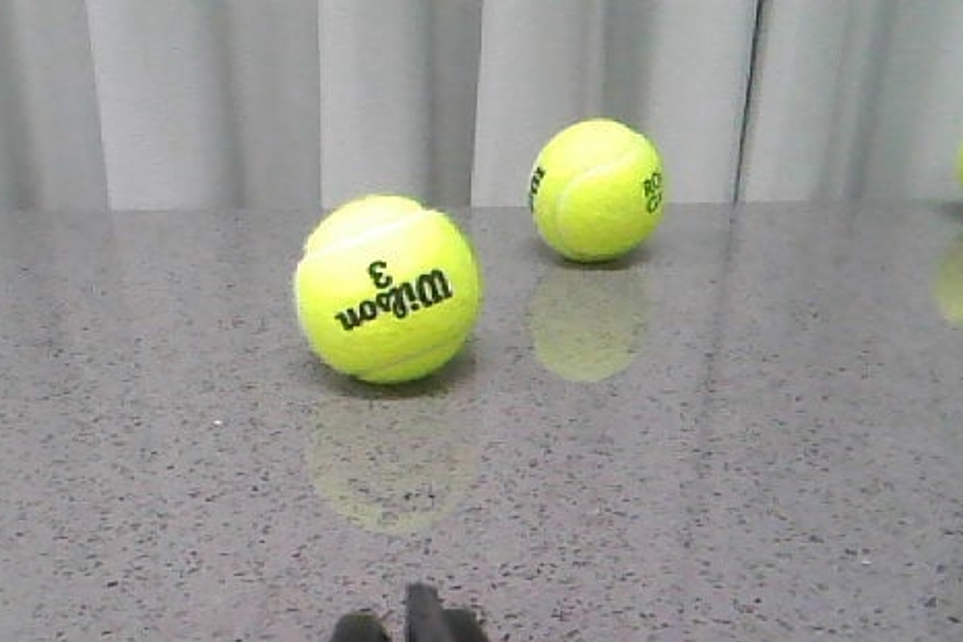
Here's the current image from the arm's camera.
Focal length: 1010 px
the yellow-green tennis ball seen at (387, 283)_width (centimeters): 6.8
